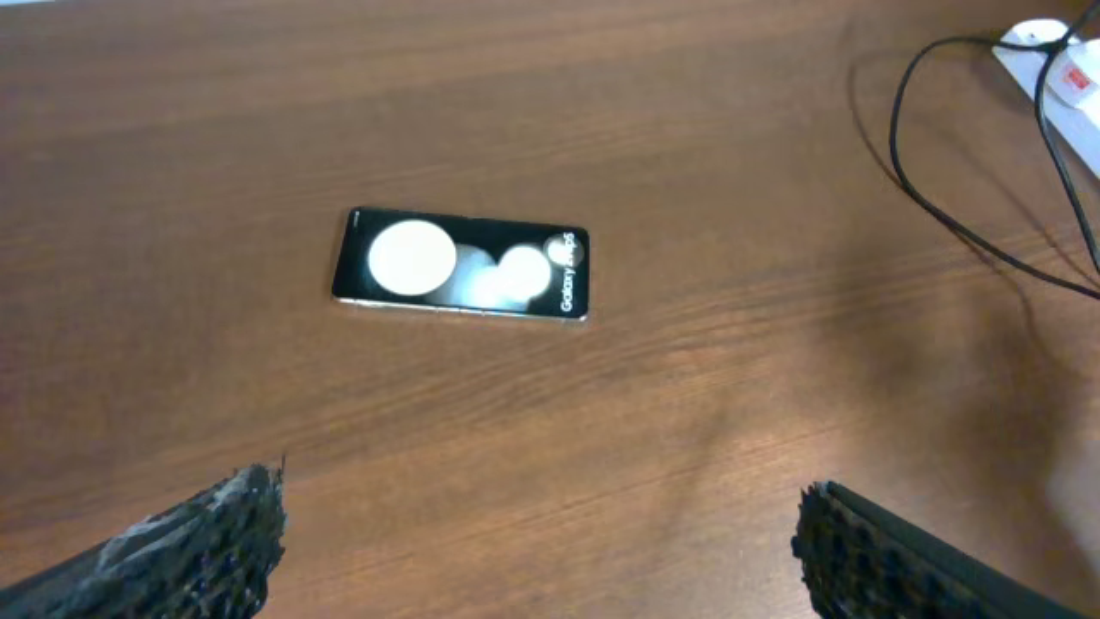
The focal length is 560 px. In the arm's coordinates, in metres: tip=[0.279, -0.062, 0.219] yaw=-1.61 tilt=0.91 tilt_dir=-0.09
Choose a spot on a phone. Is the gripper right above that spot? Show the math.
Phone: pixel (425, 260)
Spot straight below the gripper: (516, 559)
Offset right in the picture ~ -0.067 m
Offset up in the picture ~ 0.179 m
Picture right, in the arm's axes = (cos(yaw), sin(yaw)) = (cos(-1.61), sin(-1.61)) = (-0.039, -0.999)
Picture up, in the arm's axes = (-sin(yaw), cos(yaw)) = (0.999, -0.039)
Move = offset right * picture right + offset up * picture up = -0.067 * (-0.039, -0.999) + 0.179 * (0.999, -0.039) = (0.181, 0.060) m
Target = tip + move = (0.279, -0.062) + (0.181, 0.060) = (0.460, -0.002) m
Distance to move = sqrt(0.181**2 + 0.060**2) = 0.191 m
Lined up (within 0.02 m)? 0.191 >= 0.02, so no
